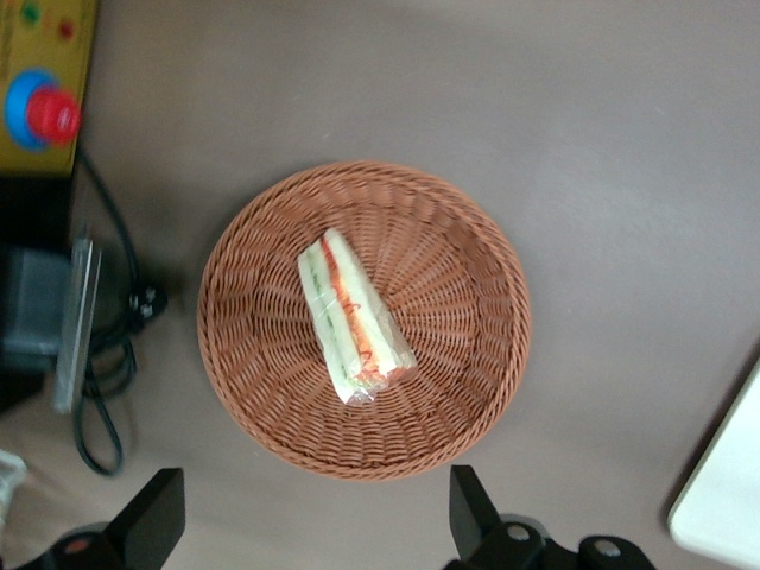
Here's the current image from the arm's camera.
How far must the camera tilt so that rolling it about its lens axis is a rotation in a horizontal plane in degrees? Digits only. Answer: 11
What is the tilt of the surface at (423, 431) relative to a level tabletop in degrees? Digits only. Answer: 59
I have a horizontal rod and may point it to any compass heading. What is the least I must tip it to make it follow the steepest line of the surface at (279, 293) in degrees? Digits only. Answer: 4
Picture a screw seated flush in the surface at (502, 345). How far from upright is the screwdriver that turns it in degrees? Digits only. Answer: 65
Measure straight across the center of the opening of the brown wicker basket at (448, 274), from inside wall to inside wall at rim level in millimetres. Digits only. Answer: 274
